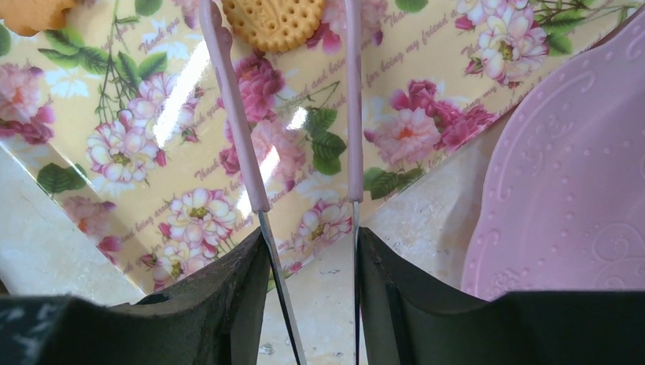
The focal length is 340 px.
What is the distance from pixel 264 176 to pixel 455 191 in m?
0.103

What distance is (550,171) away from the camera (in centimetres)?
17.4

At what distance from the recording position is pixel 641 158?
0.170 meters

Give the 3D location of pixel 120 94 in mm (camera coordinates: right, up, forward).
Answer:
(-106, 47, 179)

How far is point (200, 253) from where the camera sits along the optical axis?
194mm

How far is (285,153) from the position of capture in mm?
180

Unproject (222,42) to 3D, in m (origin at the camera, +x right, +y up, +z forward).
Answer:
(-0.040, 0.057, 0.138)

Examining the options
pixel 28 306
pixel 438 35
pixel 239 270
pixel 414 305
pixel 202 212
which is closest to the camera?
pixel 28 306

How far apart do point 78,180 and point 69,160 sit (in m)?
0.012

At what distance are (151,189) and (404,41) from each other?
0.509 feet

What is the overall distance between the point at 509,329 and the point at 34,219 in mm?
249

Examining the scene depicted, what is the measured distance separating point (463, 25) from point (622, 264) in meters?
0.155

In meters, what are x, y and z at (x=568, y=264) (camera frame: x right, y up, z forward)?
(0.135, -0.045, 0.183)

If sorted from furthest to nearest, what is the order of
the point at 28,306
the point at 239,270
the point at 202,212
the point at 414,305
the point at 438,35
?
the point at 202,212 → the point at 438,35 → the point at 239,270 → the point at 414,305 → the point at 28,306

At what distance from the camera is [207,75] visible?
0.174 meters

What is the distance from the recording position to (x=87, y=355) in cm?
3.4

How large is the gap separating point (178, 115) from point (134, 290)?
11.0 centimetres

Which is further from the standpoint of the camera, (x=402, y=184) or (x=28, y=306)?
(x=402, y=184)

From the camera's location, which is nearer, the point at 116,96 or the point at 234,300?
the point at 234,300

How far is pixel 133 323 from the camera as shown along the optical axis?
4.1 centimetres

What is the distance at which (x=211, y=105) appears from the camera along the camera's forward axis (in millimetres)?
177

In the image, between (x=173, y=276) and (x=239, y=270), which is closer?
(x=239, y=270)

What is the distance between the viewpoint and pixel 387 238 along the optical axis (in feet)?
0.626
